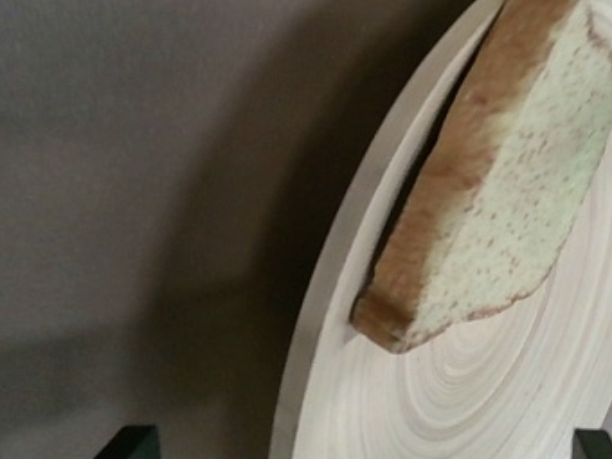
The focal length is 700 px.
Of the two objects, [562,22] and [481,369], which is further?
[481,369]

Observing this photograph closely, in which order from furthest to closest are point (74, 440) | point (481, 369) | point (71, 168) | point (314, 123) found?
point (481, 369)
point (314, 123)
point (74, 440)
point (71, 168)

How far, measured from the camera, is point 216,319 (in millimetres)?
210

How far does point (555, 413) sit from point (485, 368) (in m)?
0.079

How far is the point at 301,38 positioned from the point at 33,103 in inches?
3.03

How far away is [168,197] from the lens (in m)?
0.185

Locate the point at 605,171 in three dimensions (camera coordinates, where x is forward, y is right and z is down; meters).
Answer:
(0.341, 0.154, -0.030)

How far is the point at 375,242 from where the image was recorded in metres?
0.181

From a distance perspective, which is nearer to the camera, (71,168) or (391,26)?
(71,168)

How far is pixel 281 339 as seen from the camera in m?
0.233

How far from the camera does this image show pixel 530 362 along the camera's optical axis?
340mm

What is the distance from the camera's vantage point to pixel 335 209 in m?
0.233

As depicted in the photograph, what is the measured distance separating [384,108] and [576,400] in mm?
231

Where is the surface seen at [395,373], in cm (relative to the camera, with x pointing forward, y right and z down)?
(26.0, 3.4, 5.3)

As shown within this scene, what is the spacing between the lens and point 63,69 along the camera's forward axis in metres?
0.157

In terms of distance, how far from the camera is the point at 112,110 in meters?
0.167

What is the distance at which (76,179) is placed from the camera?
16.6cm

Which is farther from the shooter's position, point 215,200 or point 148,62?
point 215,200

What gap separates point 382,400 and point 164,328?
96mm

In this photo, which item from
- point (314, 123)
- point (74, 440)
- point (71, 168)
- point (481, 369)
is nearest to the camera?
point (71, 168)

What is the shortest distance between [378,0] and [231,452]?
0.152m

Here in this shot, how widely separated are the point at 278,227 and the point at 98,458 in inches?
3.64

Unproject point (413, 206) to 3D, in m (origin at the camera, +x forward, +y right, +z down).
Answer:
(0.181, 0.028, -0.006)
